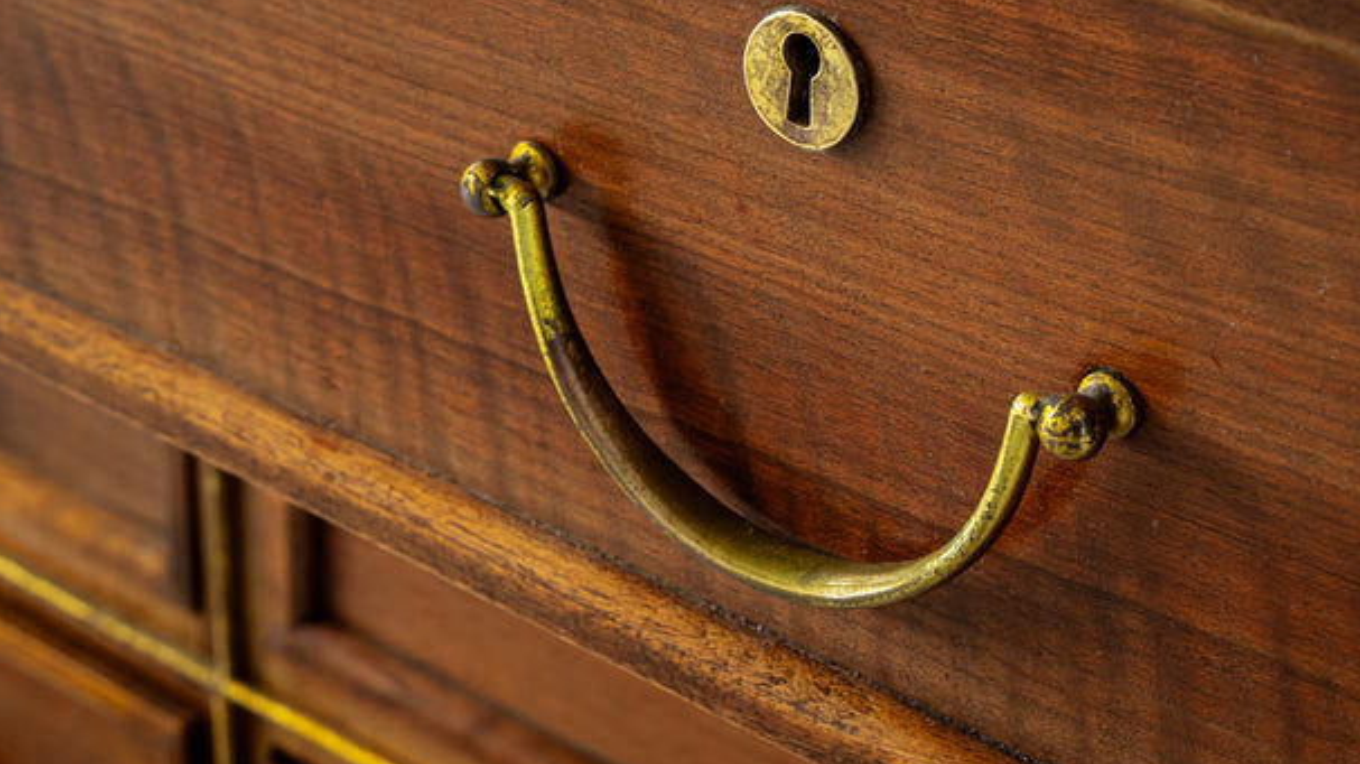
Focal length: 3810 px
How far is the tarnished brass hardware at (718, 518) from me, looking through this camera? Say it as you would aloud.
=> Four hundred eighty-nine millimetres
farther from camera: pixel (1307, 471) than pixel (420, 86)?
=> No
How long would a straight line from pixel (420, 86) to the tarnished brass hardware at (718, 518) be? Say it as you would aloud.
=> Seventy millimetres
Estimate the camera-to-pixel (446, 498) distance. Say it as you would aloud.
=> Five hundred forty-two millimetres
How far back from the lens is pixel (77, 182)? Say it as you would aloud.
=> Five hundred sixty-nine millimetres
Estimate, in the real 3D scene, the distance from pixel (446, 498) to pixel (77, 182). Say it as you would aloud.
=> Seventy-six millimetres
